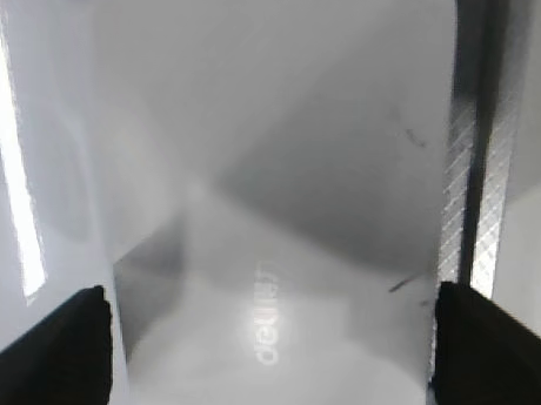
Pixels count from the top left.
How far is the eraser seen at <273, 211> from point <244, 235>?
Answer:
About 0.007 metres.
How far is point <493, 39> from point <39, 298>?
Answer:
About 0.128 metres.
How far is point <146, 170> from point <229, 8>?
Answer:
About 0.031 metres.
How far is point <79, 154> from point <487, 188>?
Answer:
About 0.094 metres.
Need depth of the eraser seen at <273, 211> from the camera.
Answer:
About 0.100 metres.
